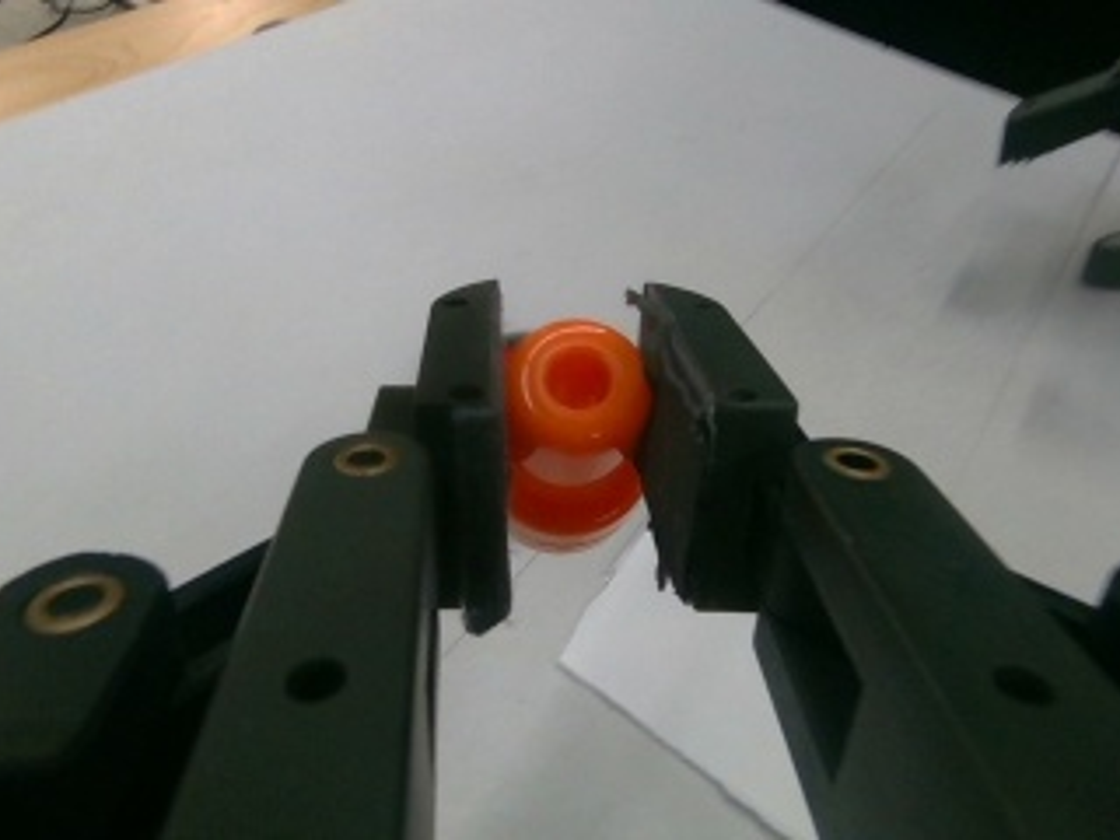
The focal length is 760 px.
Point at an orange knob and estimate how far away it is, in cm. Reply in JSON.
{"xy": [575, 379], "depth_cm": 10.5}
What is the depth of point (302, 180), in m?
0.317
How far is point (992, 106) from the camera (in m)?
0.439
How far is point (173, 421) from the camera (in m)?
0.234
